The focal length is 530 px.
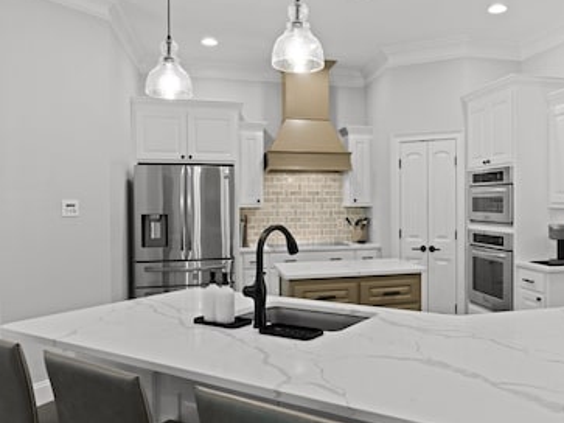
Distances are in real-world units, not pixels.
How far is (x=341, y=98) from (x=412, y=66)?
1.21 m

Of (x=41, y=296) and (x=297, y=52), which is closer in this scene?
(x=297, y=52)

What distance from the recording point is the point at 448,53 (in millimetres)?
5053

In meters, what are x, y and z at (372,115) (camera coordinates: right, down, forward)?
(1.05, -1.11, 6.04)

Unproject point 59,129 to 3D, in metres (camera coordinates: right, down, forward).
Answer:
(-1.53, -0.58, 3.99)

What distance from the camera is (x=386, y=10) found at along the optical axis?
4299 millimetres

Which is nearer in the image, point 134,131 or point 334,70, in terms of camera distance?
point 134,131

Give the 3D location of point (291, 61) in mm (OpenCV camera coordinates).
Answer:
(45, -622, 2200)

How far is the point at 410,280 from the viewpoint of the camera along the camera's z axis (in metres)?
3.97

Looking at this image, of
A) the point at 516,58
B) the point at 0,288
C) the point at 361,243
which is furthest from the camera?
the point at 361,243

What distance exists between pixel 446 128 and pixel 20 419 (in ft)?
14.5

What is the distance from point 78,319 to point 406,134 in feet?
13.2

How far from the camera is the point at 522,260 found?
4.14m

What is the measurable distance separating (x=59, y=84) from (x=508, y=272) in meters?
3.72

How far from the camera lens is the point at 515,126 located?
4.18 m

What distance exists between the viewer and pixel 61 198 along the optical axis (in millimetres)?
3998

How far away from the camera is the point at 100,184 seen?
13.9 feet

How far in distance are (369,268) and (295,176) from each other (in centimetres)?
248

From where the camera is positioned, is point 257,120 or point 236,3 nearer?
point 236,3

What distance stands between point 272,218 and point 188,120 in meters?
1.65

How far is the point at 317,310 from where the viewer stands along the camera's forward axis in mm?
2342

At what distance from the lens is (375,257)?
18.7 ft

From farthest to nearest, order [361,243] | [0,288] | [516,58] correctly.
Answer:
[361,243]
[516,58]
[0,288]
